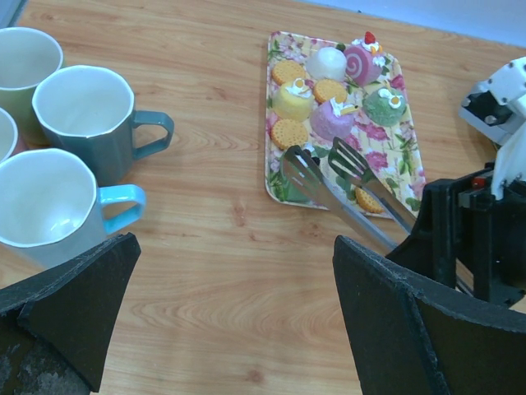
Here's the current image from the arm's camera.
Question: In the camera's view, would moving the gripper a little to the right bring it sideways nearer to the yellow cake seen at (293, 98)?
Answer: Yes

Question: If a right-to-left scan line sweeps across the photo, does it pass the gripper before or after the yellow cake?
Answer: After

